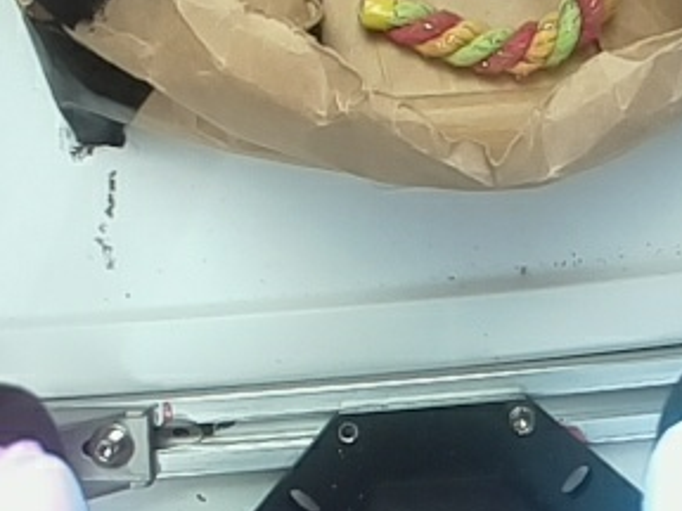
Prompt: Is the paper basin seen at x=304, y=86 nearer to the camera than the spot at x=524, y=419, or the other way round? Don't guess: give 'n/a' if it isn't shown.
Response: paper basin seen at x=304, y=86

